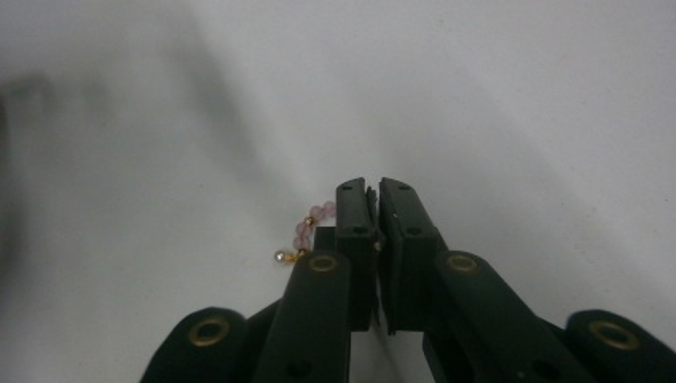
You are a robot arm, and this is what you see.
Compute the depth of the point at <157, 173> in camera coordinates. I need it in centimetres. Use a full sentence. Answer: The range from the camera to the point at <157, 173> is 12.4 centimetres.
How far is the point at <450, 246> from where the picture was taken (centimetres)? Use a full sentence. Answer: The point at <450, 246> lies at roughly 11.1 centimetres from the camera.
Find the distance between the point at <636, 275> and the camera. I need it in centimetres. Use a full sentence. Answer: The point at <636, 275> is at a depth of 10.6 centimetres.
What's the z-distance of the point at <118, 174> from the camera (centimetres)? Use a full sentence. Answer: Relative to the camera, the point at <118, 174> sits at a depth of 12.4 centimetres.
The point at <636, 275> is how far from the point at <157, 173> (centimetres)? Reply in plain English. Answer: Straight-line distance, the point at <157, 173> to the point at <636, 275>: 16.2 centimetres.
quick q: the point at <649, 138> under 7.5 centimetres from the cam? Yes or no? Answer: No.
